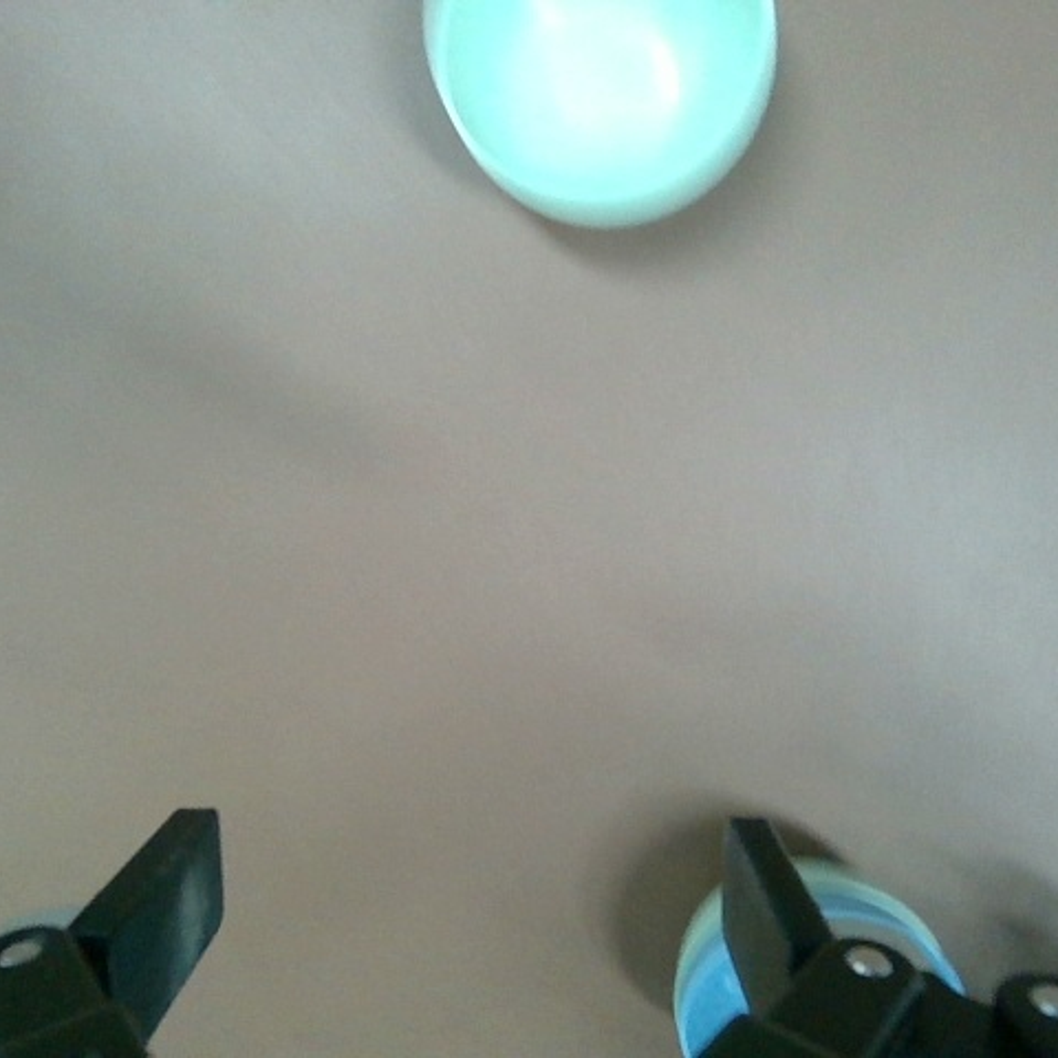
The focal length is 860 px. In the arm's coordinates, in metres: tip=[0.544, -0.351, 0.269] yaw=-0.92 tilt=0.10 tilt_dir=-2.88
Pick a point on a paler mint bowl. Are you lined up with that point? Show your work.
Paler mint bowl: pixel (598, 100)
Where the gripper would land: (526, 564)
Error right in the image ≈ 0.037 m
Error up in the image ≈ 0.212 m
Image right, in the arm's axes = (cos(yaw), sin(yaw)) = (cos(-0.92), sin(-0.92)) = (0.606, -0.796)
Image up, in the arm's axes = (-sin(yaw), cos(yaw)) = (0.796, 0.606)
Move = error right × image right + error up × image up = 0.037 × (0.606, -0.796) + 0.212 × (0.796, 0.606) = (0.191, 0.099) m
Target = tip + move = (0.544, -0.351) + (0.191, 0.099) = (0.735, -0.252) m
Distance to move = √(0.191² + 0.099²) = 0.215 m
Lined up (within 0.02 m)? 0.215 ≥ 0.02, so no
